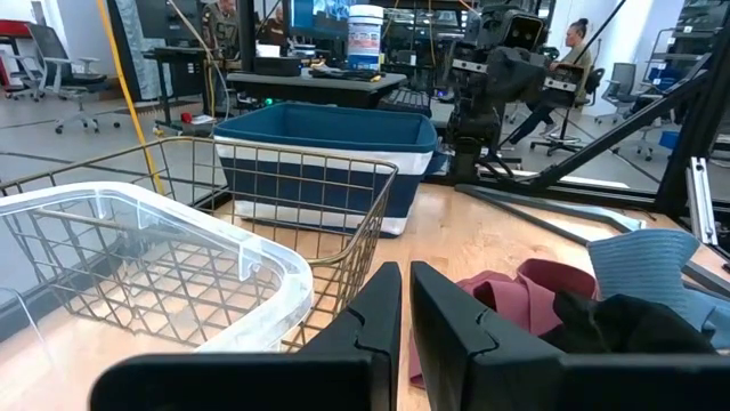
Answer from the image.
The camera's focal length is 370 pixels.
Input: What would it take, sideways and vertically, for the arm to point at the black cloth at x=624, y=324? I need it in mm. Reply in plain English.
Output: For the TCP to aim directly at the black cloth at x=624, y=324, the required in-plane correction is 158 millimeters right and 98 millimeters down.
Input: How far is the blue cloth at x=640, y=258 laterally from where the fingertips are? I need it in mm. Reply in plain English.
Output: The left-right offset of the blue cloth at x=640, y=258 with respect to the end effector is 212 millimeters right.
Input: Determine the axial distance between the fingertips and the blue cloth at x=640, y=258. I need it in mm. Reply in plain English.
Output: The approach-axis offset between the TCP and the blue cloth at x=640, y=258 is 172 millimeters.
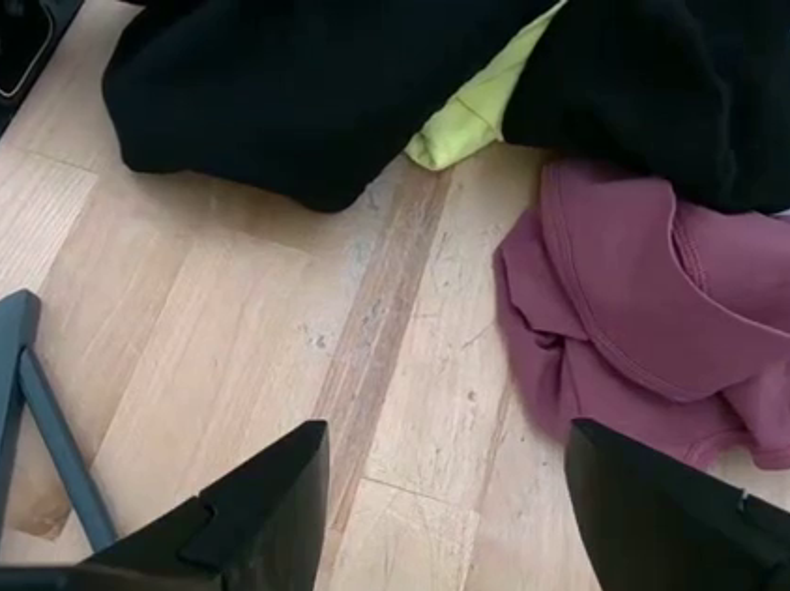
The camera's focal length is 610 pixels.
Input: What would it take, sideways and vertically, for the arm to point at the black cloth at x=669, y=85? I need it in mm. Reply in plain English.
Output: For the TCP to aim directly at the black cloth at x=669, y=85, the required in-plane correction is 89 millimeters right and 65 millimeters up.
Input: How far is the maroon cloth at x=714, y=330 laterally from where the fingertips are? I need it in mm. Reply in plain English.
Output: The left-right offset of the maroon cloth at x=714, y=330 with respect to the end effector is 96 millimeters right.
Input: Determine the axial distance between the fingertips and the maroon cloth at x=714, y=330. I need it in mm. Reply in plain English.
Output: The approach-axis offset between the TCP and the maroon cloth at x=714, y=330 is 88 millimeters.
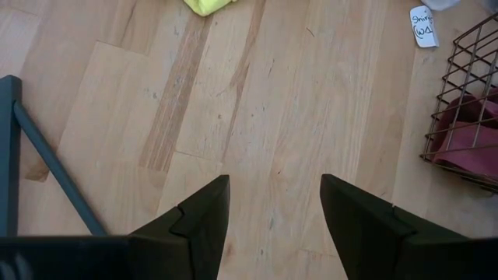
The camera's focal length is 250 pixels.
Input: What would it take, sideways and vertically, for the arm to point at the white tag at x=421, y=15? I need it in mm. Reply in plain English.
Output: For the TCP to aim directly at the white tag at x=421, y=15, the required in-plane correction is 197 millimeters right and 92 millimeters up.
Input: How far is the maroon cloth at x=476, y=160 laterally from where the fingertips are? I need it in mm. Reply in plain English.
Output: The left-right offset of the maroon cloth at x=476, y=160 with respect to the end effector is 210 millimeters right.
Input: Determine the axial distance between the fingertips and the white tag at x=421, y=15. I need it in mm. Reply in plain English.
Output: The approach-axis offset between the TCP and the white tag at x=421, y=15 is 240 millimeters.
